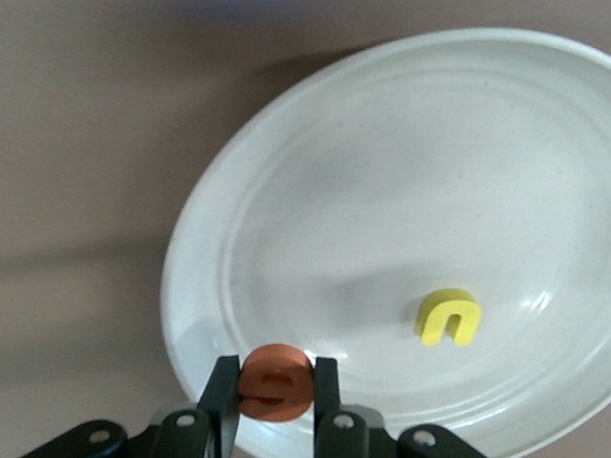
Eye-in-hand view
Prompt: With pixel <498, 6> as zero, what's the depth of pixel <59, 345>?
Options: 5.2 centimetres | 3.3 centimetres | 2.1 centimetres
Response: 5.2 centimetres

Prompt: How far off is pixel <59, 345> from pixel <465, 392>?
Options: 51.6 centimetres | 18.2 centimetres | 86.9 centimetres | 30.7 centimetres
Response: 18.2 centimetres

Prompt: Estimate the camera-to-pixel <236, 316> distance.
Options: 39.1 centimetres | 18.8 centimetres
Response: 18.8 centimetres

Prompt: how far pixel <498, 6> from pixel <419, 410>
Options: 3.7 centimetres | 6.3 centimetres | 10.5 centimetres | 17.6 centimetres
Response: 17.6 centimetres

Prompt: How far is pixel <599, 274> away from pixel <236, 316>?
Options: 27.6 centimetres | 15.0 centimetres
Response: 15.0 centimetres

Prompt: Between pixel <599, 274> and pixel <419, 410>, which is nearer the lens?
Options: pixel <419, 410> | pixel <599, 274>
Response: pixel <599, 274>

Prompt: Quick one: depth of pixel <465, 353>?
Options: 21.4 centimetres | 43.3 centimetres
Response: 21.4 centimetres

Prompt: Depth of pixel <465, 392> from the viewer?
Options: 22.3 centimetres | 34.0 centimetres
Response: 22.3 centimetres

